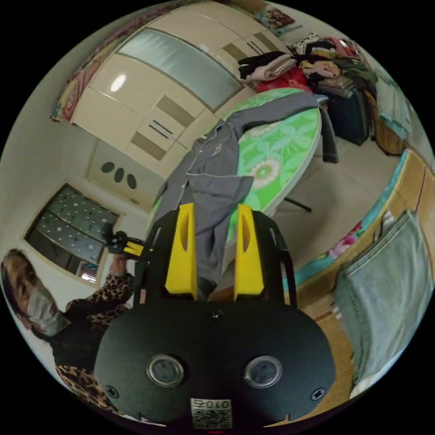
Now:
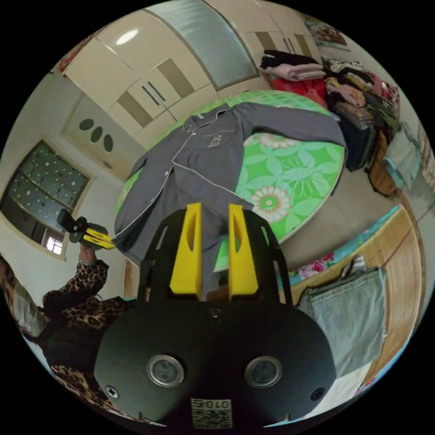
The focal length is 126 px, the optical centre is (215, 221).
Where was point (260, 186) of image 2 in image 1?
[254, 164]
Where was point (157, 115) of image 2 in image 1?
[169, 148]
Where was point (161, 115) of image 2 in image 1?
[172, 146]
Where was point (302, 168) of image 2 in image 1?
[286, 137]
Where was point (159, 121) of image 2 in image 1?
[172, 152]
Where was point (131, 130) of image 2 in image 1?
[149, 165]
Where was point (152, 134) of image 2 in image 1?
[169, 165]
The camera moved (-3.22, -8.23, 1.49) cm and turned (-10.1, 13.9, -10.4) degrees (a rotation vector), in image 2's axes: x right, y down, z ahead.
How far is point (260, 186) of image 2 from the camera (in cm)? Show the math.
Same point in image 1: (254, 164)
Lens distortion: too large to triangulate
Depth ≈ 21.1 cm
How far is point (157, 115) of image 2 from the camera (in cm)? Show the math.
Same point in image 1: (169, 148)
Lens distortion: too large to triangulate
Depth ≈ 84.0 cm
